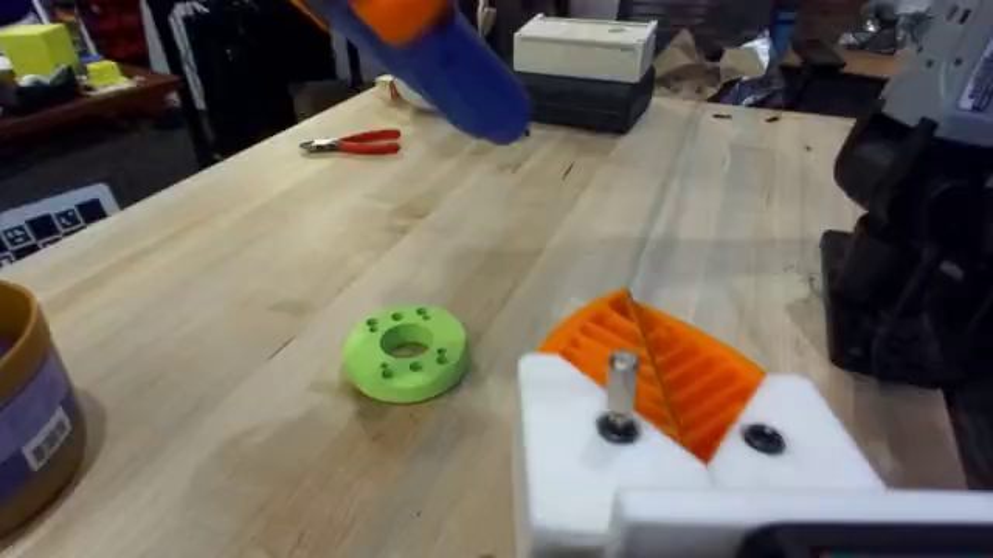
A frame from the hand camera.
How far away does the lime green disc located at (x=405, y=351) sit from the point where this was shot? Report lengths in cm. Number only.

42.0

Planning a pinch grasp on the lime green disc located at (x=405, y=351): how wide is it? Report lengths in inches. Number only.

3.4

